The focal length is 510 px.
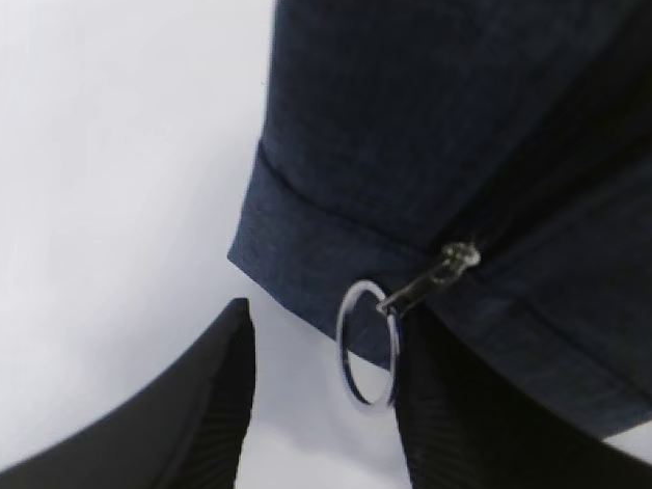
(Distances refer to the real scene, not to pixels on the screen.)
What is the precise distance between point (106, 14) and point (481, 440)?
265 mm

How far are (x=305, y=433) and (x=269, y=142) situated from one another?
112 millimetres

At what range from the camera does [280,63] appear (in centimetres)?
7.6

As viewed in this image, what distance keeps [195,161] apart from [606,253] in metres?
0.17

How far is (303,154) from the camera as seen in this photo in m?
0.09

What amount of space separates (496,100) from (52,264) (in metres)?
0.18

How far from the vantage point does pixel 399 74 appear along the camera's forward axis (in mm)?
67

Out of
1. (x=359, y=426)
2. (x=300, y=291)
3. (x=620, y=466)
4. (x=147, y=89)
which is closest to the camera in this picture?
(x=620, y=466)

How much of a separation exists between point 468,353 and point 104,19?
245 mm

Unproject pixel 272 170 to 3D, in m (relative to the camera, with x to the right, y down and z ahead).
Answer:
(-0.011, -0.015, 0.101)

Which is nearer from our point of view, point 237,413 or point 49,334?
point 237,413

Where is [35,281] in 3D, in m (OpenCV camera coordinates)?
(-0.107, 0.014, 0.191)

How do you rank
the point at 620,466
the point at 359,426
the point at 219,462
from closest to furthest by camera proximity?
the point at 620,466, the point at 219,462, the point at 359,426

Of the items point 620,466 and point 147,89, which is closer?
point 620,466

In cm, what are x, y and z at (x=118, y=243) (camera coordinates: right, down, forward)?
(-8.0, 0.0, 19.9)

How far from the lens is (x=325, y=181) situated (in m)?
0.09

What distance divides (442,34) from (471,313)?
0.06 meters

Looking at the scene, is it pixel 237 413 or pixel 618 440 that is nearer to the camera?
pixel 237 413

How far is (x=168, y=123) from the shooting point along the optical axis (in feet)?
0.73

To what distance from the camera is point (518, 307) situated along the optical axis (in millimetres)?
97

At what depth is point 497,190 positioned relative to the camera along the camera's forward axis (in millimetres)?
77

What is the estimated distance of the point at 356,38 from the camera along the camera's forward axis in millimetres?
66

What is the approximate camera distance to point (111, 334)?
0.18 meters
